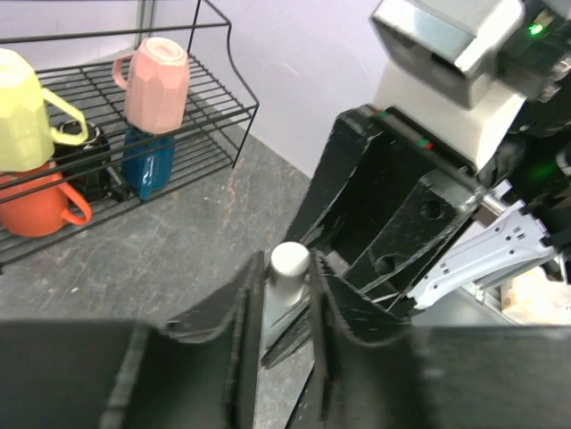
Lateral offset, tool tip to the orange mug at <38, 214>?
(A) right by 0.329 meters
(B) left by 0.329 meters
B
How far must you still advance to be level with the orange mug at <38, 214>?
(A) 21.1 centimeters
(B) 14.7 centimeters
A
